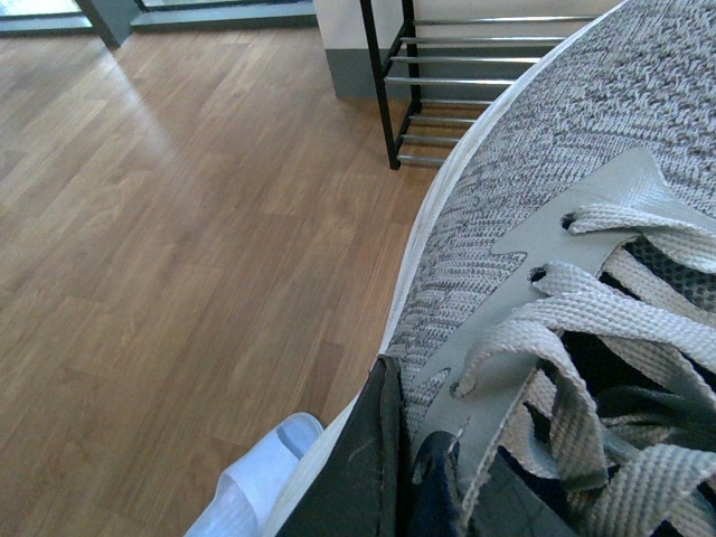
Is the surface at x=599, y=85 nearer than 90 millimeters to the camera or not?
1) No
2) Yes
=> 1
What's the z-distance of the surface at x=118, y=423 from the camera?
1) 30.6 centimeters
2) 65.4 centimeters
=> 2
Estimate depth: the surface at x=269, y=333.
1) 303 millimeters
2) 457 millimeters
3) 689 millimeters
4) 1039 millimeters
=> 3
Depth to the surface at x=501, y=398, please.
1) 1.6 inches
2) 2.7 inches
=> 2
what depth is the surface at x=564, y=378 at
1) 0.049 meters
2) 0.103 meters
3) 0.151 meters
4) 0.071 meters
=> 4
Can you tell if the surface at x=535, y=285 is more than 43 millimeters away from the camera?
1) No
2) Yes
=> 2
